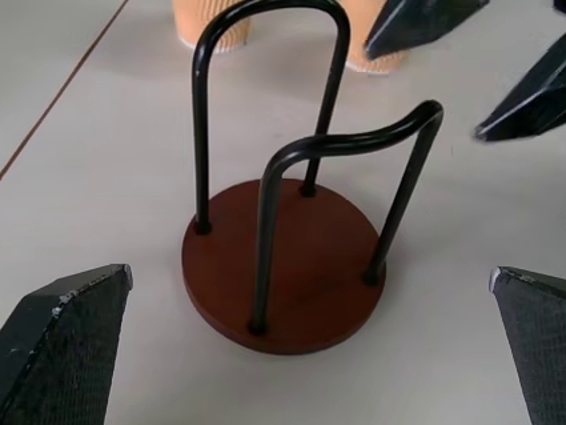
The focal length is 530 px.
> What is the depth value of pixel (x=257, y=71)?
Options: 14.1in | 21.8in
14.1in
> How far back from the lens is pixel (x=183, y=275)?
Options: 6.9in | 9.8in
9.8in
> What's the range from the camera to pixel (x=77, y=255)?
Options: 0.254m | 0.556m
0.254m
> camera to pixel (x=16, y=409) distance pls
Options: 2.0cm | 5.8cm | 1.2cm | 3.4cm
5.8cm
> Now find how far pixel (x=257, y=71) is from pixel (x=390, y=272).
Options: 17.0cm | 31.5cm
17.0cm
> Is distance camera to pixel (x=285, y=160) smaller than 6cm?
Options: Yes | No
No
